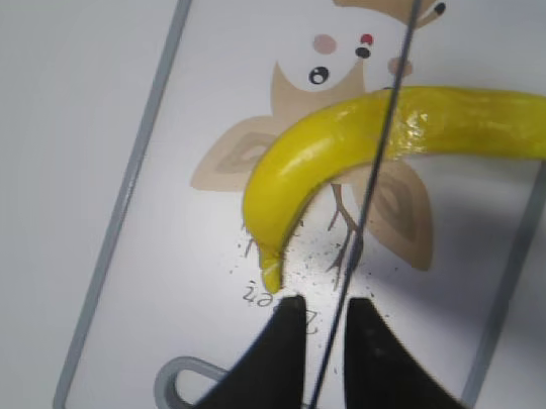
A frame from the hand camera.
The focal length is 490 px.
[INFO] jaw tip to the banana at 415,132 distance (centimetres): 14.1
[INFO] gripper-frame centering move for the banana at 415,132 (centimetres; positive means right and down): 4.4, -2.2
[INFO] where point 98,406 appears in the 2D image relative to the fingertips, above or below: below
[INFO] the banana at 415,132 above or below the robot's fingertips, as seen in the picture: above
